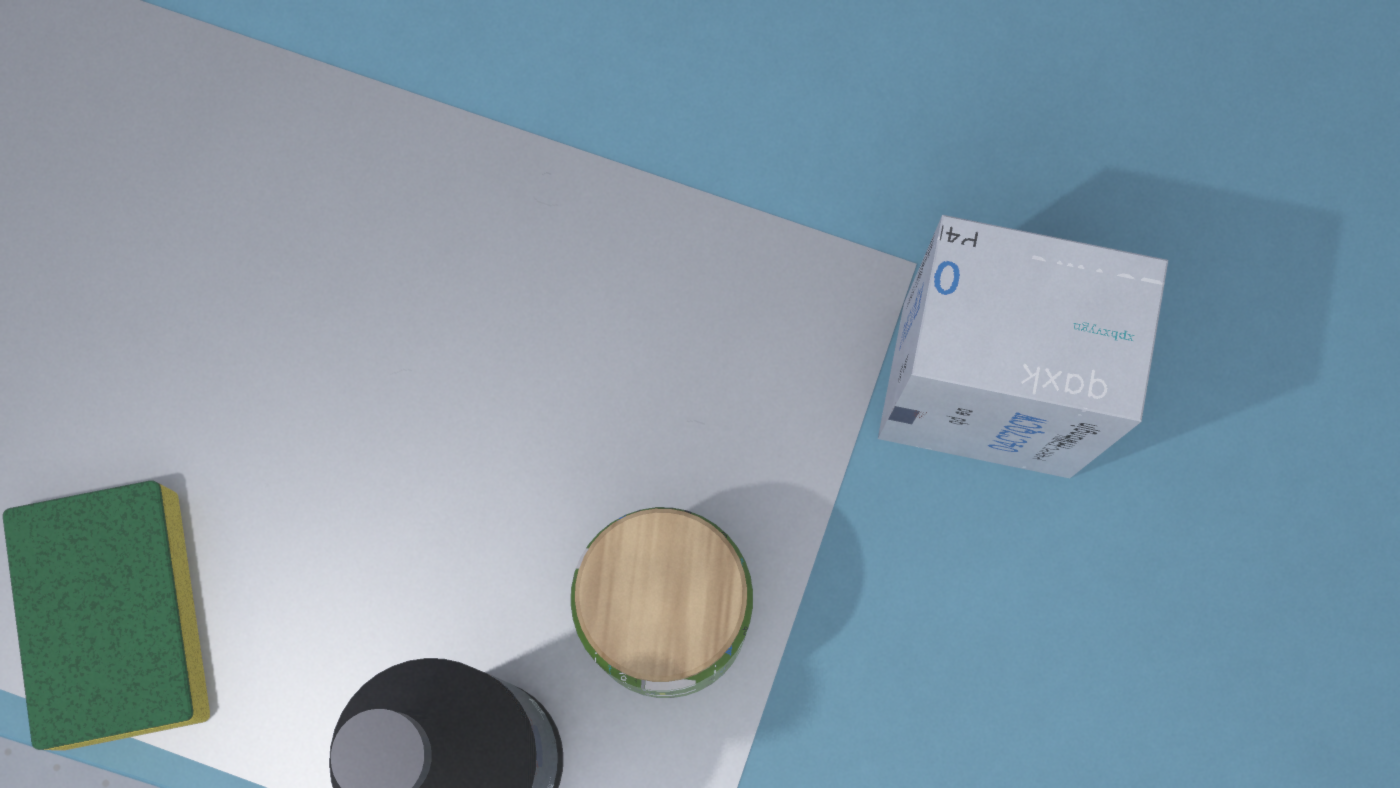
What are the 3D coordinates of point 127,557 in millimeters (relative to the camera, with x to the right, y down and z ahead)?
(-268, 77, 881)

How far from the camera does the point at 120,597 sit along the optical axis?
87.7 cm

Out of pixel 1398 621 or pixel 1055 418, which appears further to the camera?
pixel 1398 621

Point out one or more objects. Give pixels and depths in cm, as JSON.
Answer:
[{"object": "box", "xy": [1022, 348], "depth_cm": 78.0}]

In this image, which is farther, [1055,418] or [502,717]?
[1055,418]

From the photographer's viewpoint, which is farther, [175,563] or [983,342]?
[175,563]

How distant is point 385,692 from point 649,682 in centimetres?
14.5

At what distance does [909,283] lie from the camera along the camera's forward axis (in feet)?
3.100

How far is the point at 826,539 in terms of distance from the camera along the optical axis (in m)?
0.921

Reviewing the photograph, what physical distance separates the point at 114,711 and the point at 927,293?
1.373 ft

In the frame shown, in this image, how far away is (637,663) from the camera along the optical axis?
0.790 m

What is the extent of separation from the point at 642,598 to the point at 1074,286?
0.733ft

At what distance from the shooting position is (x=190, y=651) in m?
0.888

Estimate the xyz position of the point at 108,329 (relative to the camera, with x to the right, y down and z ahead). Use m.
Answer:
(-0.296, -0.032, 0.941)

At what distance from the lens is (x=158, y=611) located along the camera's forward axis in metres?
0.876

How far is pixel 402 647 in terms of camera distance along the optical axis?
2.984ft

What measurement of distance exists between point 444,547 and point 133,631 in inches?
5.89

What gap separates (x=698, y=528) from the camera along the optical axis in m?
0.801
